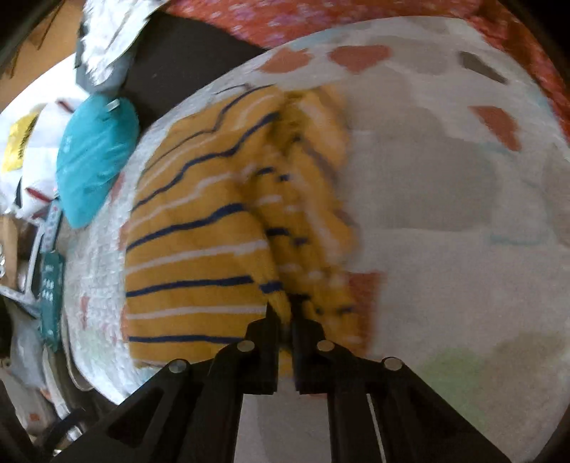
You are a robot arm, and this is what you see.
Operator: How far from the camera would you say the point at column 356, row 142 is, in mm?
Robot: Maybe 166 millimeters.
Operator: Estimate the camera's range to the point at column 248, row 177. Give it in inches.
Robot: Around 5.2 inches.
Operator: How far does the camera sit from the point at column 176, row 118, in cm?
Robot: Roughly 35.6 centimeters.
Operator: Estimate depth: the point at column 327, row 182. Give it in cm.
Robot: The depth is 14.0 centimeters.
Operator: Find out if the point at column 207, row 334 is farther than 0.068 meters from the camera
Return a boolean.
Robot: true
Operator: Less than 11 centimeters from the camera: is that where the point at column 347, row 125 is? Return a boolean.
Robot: false
